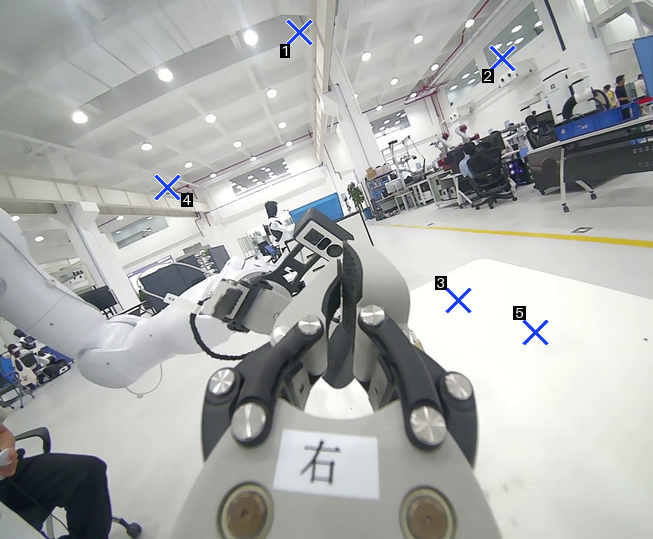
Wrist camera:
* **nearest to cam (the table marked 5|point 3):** the table marked 5
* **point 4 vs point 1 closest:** point 1
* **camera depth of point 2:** 5.2 m
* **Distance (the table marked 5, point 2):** 7.5 m
